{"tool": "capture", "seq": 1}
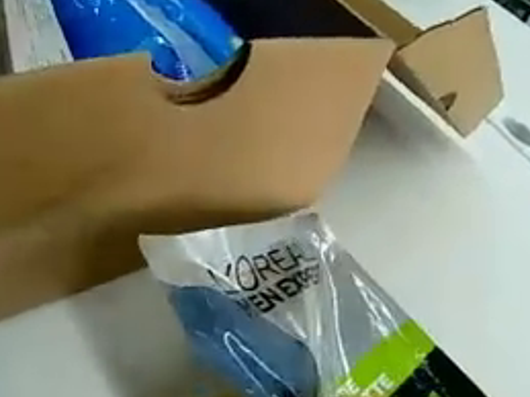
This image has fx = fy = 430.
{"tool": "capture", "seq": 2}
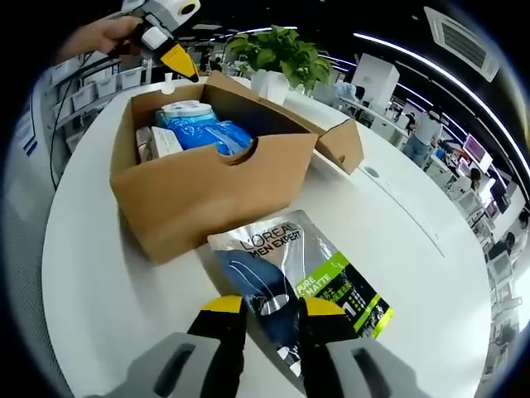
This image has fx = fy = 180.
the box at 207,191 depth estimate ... 103 millimetres.
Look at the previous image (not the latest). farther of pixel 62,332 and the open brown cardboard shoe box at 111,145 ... Pixel 62,332.
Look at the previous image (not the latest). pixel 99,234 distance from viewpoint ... 126 millimetres.
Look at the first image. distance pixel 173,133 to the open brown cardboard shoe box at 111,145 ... 17 millimetres.
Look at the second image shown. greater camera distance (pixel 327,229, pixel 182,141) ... Pixel 327,229.
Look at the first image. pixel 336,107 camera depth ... 150 millimetres.
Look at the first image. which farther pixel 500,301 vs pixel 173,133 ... Pixel 500,301.
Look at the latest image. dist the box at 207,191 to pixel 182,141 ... 98 millimetres.
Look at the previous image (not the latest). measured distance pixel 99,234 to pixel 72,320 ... 37 millimetres.
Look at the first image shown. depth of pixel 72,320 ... 137 millimetres.
